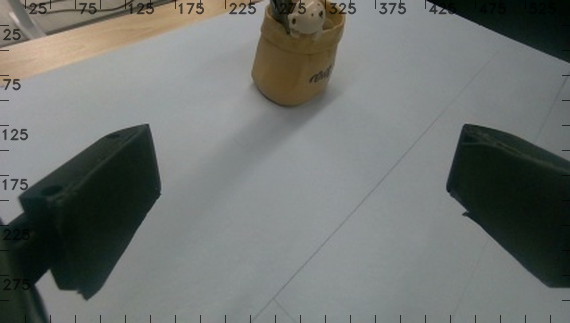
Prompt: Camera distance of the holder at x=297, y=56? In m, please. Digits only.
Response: 0.252

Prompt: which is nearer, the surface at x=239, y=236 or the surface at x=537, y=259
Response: surface at x=537, y=259

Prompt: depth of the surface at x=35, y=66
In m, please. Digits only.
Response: 0.308

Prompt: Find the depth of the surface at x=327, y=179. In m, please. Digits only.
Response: 0.247

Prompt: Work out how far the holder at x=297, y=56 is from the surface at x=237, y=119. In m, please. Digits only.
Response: 0.079

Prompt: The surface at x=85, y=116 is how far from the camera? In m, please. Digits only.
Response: 0.253

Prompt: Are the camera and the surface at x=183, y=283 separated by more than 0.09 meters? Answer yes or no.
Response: Yes.

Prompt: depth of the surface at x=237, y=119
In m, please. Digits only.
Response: 0.276

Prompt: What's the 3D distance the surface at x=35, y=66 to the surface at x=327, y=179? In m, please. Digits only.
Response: 0.329

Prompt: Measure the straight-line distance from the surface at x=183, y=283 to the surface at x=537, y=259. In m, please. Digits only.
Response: 0.176

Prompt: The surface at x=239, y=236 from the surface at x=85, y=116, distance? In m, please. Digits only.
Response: 0.177

